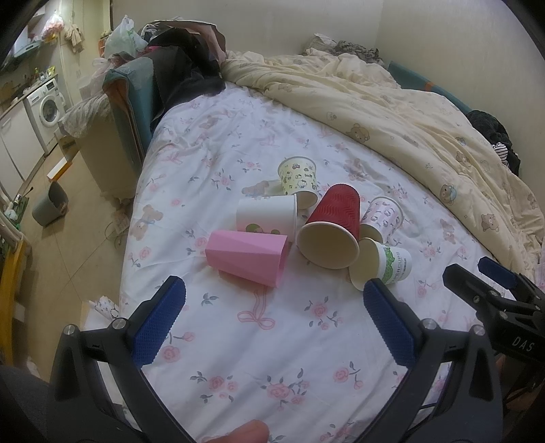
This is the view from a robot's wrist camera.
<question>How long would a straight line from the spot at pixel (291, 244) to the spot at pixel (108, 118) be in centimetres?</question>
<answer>69.6</answer>
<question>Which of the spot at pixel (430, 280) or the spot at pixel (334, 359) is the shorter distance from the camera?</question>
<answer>spot at pixel (334, 359)</answer>
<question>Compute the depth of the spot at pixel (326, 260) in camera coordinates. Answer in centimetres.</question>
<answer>28.9</answer>
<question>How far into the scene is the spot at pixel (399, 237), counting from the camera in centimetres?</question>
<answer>35.1</answer>
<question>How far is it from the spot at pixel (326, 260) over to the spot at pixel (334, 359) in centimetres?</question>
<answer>13.9</answer>
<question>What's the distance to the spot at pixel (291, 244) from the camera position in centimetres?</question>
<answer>31.5</answer>
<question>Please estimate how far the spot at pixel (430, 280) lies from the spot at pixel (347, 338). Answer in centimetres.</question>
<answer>20.0</answer>
